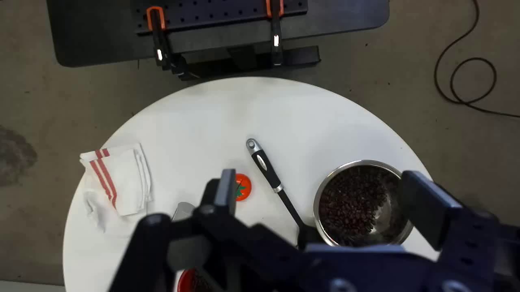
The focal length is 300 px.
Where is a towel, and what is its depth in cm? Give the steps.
Pixel: (116, 189)
Edge pixels: (110, 147), (124, 236)
Size in pixels = sqrt((124 - 110)^2 + (236 - 147)^2) = 90 px
True size ≈ 20.0 cm
Distance from the camera = focal length * true size / size in pixels = 300 * 20.0 / 90 = 66.7 cm
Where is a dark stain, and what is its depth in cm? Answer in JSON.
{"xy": [18, 156], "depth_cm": 153.9}
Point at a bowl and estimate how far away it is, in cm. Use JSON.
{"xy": [391, 227], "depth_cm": 58.9}
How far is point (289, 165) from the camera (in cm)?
67.0
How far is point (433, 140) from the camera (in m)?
1.32
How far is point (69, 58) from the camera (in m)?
0.56
